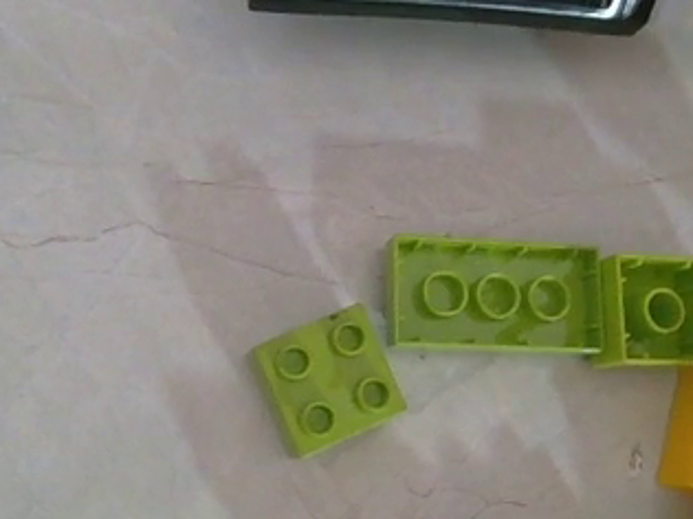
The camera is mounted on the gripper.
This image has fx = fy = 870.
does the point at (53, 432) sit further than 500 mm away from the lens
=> No
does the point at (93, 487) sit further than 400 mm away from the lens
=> No
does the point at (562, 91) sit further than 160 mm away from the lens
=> Yes
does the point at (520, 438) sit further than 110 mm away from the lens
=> Yes
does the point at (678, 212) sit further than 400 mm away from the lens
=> No
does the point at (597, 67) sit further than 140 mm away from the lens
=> Yes
